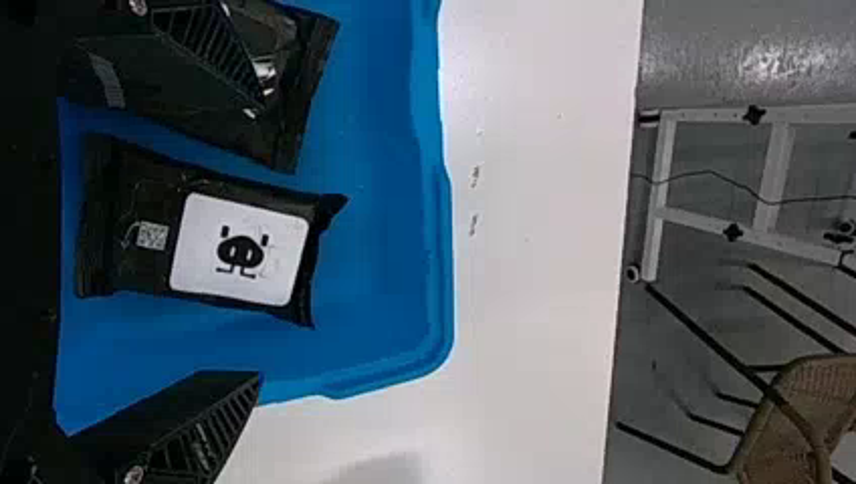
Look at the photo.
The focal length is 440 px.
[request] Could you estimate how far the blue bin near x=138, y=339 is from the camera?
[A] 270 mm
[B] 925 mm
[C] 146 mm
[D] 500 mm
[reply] [A]
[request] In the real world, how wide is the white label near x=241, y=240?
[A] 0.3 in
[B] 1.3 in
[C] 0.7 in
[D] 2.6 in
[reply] [D]
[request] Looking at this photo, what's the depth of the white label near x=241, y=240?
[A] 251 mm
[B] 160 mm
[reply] [A]
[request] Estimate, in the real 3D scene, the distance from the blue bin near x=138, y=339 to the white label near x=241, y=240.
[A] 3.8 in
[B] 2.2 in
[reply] [A]
